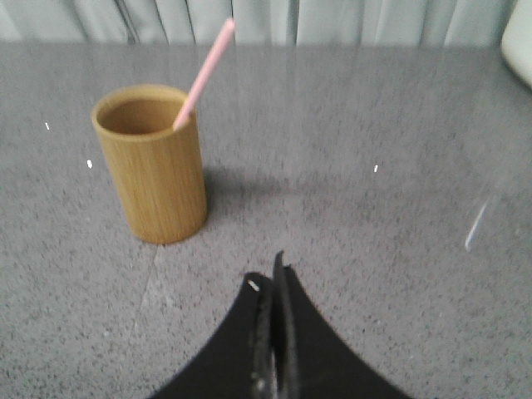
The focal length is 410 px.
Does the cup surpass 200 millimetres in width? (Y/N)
N
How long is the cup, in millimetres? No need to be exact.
Best guess, 147 millimetres.
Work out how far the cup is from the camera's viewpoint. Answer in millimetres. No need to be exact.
325 millimetres.
